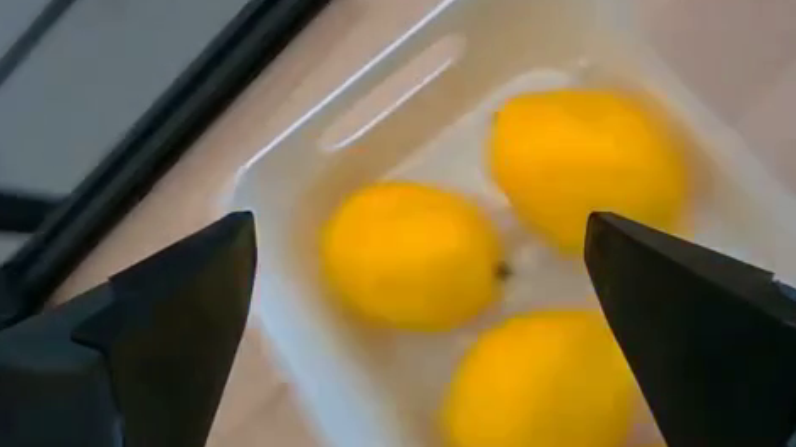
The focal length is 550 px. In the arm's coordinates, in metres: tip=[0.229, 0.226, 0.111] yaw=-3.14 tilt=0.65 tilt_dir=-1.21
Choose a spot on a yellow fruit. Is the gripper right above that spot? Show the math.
Yellow fruit: at (409, 241)
Where the gripper would land: (463, 265)
Gap right in the picture ≈ -0.016 m
Gap up in the picture ≈ 0.008 m
Picture right, in the arm's axes = (cos(yaw), sin(yaw)) = (cos(-3.14), sin(-3.14)) = (-1.000, -0.002)
Picture up, in the arm's axes = (-sin(yaw), cos(yaw)) = (0.002, -1.000)
Move = gap right × picture right + gap up × picture up = -0.016 × (-1.000, -0.002) + 0.008 × (0.002, -1.000) = (0.016, -0.008) m
Target = tip + move = (0.229, 0.226) + (0.016, -0.008) = (0.245, 0.218) m
Distance to move = √(0.016² + (-0.008)²) = 0.018 m
Lined up (within 0.02 m)? 0.018 < 0.02, so yes
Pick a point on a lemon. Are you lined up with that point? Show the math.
Lemon: at (585, 156)
Where the gripper would land: (463, 265)
Gap right in the picture ≈ 0.039 m
Gap up in the picture ≈ 0.031 m
Picture right, in the arm's axes = (cos(yaw), sin(yaw)) = (cos(-3.14), sin(-3.14)) = (-1.000, -0.002)
Picture up, in the arm's axes = (-sin(yaw), cos(yaw)) = (0.002, -1.000)
Move = gap right × picture right + gap up × picture up = 0.039 × (-1.000, -0.002) + 0.031 × (0.002, -1.000) = (-0.039, -0.031) m
Target = tip + move = (0.229, 0.226) + (-0.039, -0.031) = (0.190, 0.195) m
Distance to move = √((-0.039)² + (-0.031)²) = 0.050 m
Lined up (within 0.02 m)? 0.050 ≥ 0.02, so no
